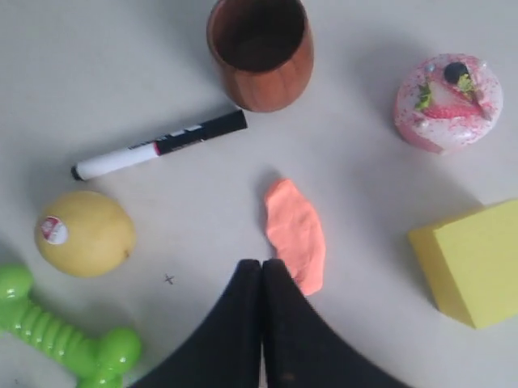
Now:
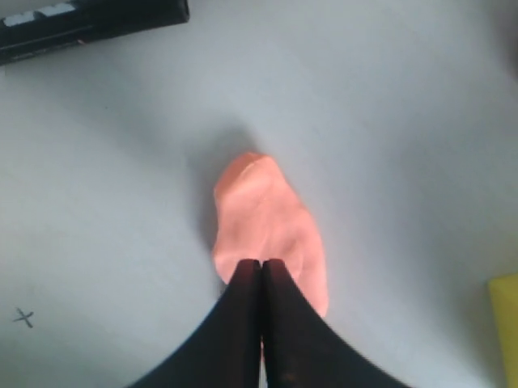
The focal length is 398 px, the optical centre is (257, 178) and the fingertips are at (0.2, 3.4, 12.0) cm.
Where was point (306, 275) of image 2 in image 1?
[312, 232]
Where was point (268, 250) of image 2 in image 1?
[293, 223]
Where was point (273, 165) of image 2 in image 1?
[290, 182]
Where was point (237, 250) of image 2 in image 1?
[278, 225]
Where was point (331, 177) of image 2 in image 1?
[319, 187]
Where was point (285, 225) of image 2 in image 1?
[299, 209]
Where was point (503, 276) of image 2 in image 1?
[415, 229]
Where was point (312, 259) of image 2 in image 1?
[315, 224]
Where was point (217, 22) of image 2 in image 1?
[260, 127]
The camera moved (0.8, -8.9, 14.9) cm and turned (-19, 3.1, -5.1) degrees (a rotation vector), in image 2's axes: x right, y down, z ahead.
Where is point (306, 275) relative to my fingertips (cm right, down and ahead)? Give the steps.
Match in image 1: (312, 232)
Lens distortion: small
With the camera's turn undone = (312, 232) rotated by (19, -3.1, 5.1) degrees = (291, 103)
Disparity in y = 103 - 275 = -172 px
Pixels from centre = 103 - 178 = -75 px
Depth = (focal length * move down - pixels from centre * move ahead) / disparity = (398 * (-8.9) - (-75) * 14.9) / (-172) = (-3542.2 - (-1117.5)) / (-172) = -2424.7 / (-172) = 14.1 cm
Right of the camera = (x - centre x) * depth / focal length = (306 - 257) * 14.1 / 398 = 1.7 cm
Down from the camera = (y - centre y) * depth / focal length = (275 - 178) * 14.1 / 398 = 3.4 cm
From the fingertips = (right, down, depth) - fingertips = (1.7, 3.4, 14.1) - (0.2, 3.4, 12.0) = (1.5, 0.0, 2.1) cm
Is that point where the fingertips would close? no
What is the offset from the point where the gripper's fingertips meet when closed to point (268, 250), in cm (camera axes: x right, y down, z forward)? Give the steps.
Match in image 1: (293, 223)
Lens distortion: small
With the camera's turn undone = (293, 223) rotated by (19, -3.1, 5.1) degrees = (273, 92)
Disparity in y = 92 - 250 = -158 px
Pixels from centre = 92 - 178 = -86 px
Depth = (focal length * move down - pixels from centre * move ahead) / disparity = (398 * (-8.9) - (-86) * 14.9) / (-158) = (-3542.2 - (-1281.4)) / (-158) = -2260.8 / (-158) = 14.3 cm
Right of the camera = (x - centre x) * depth / focal length = (268 - 257) * 14.3 / 398 = 0.4 cm
Down from the camera = (y - centre y) * depth / focal length = (250 - 178) * 14.3 / 398 = 2.6 cm
From the fingertips = (right, down, depth) - fingertips = (0.4, 2.6, 14.3) - (0.2, 3.4, 12.0) = (0.2, -0.8, 2.3) cm
Is that point where the fingertips would close? no
